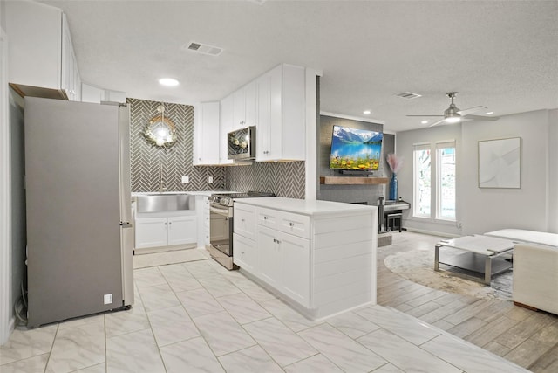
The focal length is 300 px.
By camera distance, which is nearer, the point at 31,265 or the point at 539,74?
the point at 31,265

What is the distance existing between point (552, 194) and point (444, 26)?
4.59 m

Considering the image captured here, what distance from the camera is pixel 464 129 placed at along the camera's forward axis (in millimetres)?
6281

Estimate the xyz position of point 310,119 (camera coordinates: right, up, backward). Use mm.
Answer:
(376, 793, -3527)

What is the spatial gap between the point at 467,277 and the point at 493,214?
9.02 ft

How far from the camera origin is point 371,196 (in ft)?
21.5

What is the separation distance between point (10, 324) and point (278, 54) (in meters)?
3.16

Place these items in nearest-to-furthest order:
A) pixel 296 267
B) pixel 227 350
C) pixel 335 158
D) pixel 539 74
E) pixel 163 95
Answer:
pixel 227 350, pixel 296 267, pixel 539 74, pixel 163 95, pixel 335 158

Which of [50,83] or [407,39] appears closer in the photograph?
[50,83]

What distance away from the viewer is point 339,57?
10.2ft

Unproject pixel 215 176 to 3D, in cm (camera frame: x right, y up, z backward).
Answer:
(-121, 18, -572)

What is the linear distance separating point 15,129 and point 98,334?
1694 mm

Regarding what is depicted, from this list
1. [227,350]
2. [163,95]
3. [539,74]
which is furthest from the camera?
[163,95]

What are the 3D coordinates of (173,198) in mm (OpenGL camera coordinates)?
(-1705, -196, -4809)

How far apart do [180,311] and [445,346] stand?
2.09m

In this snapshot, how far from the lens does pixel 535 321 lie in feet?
8.85

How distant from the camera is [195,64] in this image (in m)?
3.35

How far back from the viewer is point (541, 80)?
12.1 ft

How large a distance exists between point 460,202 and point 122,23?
6863mm

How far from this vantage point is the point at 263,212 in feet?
9.99

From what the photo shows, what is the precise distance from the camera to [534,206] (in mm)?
5316

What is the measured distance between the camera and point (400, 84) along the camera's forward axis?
395cm
